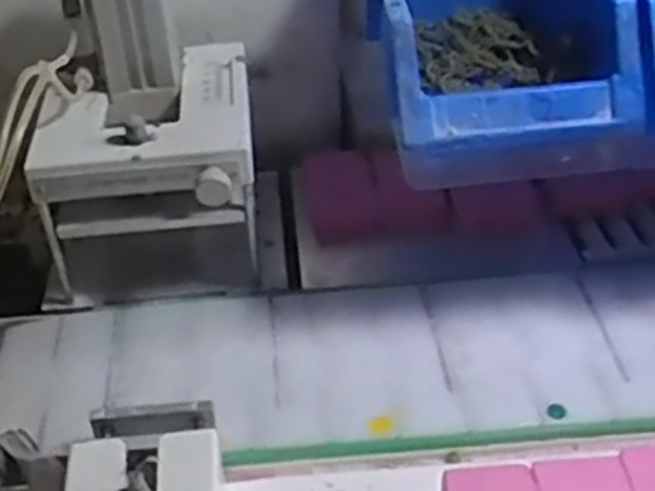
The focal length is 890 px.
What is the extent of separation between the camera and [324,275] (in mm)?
585

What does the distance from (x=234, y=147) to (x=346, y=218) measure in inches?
5.33

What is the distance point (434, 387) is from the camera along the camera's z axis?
501 millimetres

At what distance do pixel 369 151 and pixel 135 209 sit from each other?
22.3 cm

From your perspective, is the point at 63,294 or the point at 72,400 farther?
the point at 63,294

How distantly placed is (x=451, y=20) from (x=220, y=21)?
15.8cm

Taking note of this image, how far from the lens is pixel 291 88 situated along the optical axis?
2.142 feet

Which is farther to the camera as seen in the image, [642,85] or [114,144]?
[114,144]

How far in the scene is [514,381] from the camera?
0.501 meters

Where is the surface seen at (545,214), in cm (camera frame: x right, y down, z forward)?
(14.6, -2.1, 60.9)

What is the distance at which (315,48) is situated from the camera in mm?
648

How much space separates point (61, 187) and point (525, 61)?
11.20 inches

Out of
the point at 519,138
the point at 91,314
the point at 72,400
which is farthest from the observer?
the point at 91,314

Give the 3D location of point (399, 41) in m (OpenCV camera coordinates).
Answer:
(0.036, -0.103, 0.446)

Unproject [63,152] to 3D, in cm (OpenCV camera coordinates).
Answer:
(-15.3, -5.3, 50.5)

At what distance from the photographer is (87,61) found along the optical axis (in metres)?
0.550

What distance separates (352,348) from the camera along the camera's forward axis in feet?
1.705

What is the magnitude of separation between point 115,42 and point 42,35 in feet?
0.335

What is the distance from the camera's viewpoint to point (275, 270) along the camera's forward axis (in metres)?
0.571

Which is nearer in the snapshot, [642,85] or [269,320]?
[642,85]

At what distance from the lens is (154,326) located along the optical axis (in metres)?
0.540

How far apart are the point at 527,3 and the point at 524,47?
3.4cm

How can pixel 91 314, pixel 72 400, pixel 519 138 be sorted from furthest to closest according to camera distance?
pixel 91 314, pixel 72 400, pixel 519 138
